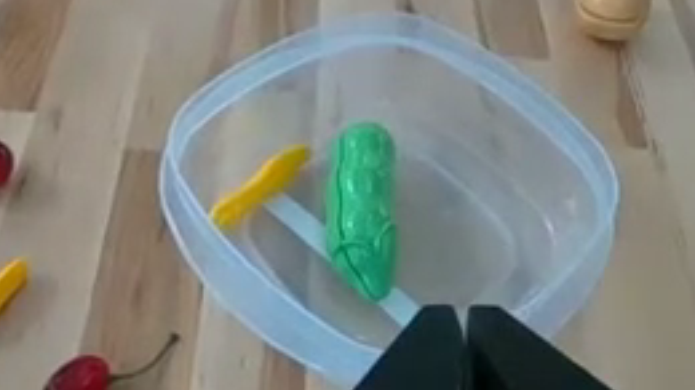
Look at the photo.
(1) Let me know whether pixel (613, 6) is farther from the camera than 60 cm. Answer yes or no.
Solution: No
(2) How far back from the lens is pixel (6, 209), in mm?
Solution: Approx. 385 mm
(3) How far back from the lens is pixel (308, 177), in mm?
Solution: Approx. 412 mm
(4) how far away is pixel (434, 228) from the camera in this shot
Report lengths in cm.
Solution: Approx. 40.2 cm
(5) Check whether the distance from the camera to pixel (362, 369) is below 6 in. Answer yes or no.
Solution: No
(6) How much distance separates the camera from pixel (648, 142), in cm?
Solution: Approx. 45.4 cm
